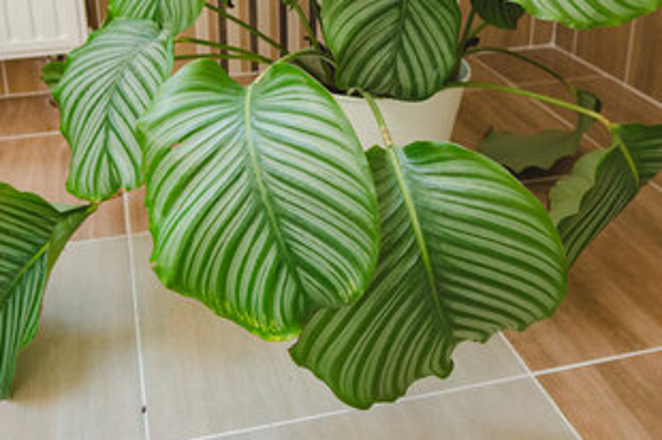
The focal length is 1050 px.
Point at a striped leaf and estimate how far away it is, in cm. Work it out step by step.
Pixel: (259, 197)
Edges: (197, 63), (310, 312)
Size in pixels = sqrt((310 - 197)**2 + (312 - 63)**2) = 273 px
Actual size ~ 25.0 cm
Depth = focal length * actual size / size in pixels = 1050 * 25.0 / 273 = 96.2 cm
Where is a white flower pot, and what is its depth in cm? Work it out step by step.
Pixel: (406, 116)
Edges: (351, 122), (458, 110)
Size in pixels = sqrt((458 - 351)**2 + (122 - 110)**2) = 108 px
Actual size ~ 13.2 cm
Depth = focal length * actual size / size in pixels = 1050 * 13.2 / 108 = 128.3 cm
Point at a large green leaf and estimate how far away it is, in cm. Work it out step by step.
Pixel: (436, 274)
Edges: (336, 394), (515, 180)
Size in pixels = sqrt((515 - 336)**2 + (394 - 180)**2) = 279 px
Actual size ~ 26.7 cm
Depth = focal length * actual size / size in pixels = 1050 * 26.7 / 279 = 100.5 cm
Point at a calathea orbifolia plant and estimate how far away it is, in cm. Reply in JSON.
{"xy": [370, 37], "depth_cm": 113.1}
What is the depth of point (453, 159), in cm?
102.7
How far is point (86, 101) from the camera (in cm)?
119.6
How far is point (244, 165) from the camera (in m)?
0.975
